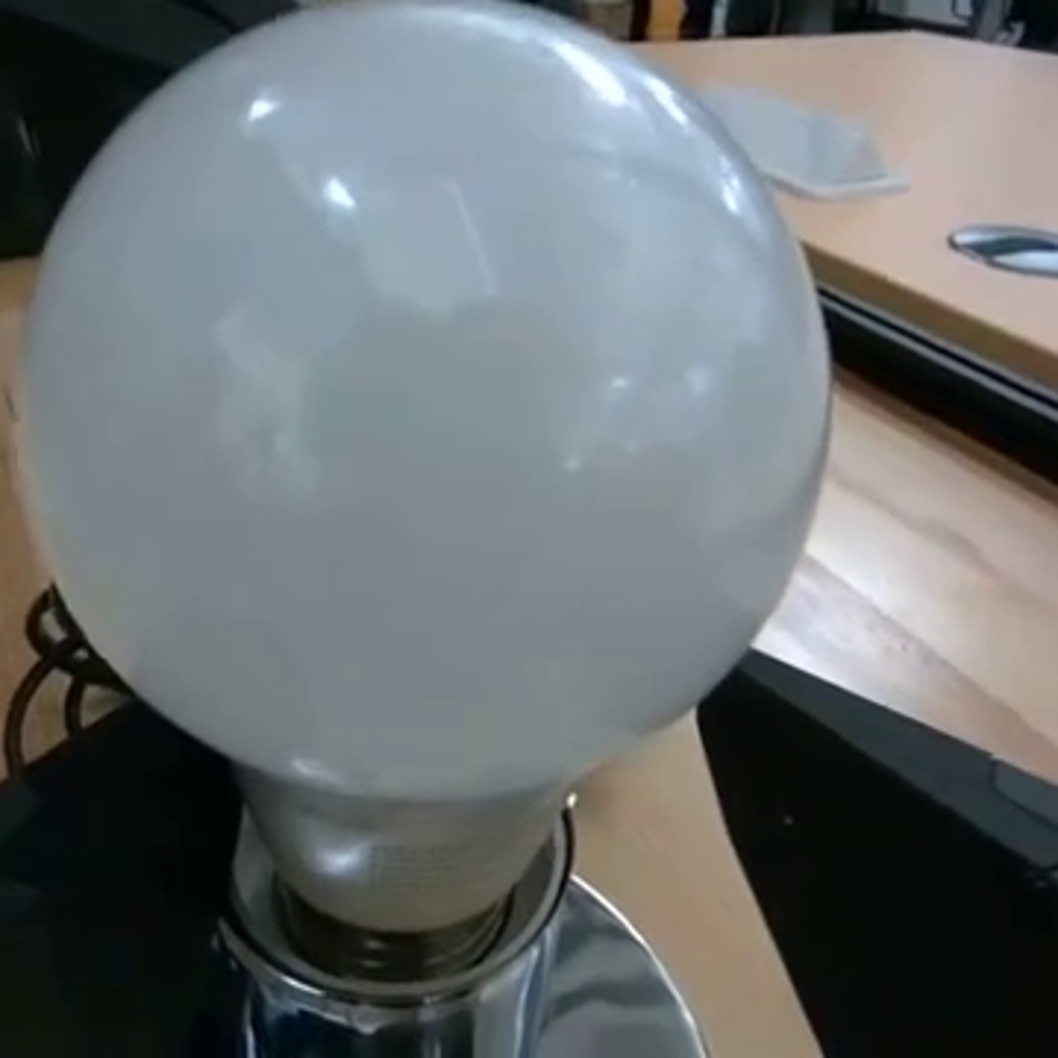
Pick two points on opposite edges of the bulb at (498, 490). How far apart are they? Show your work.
Real span ≈ 5.9 cm
Opposite edges: (155, 93), (686, 706)
Apparent span = √((686 − 155)² + (706 − 93)²) = 811 px
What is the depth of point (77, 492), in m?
0.066
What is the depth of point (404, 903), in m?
0.095
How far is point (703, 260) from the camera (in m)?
0.064
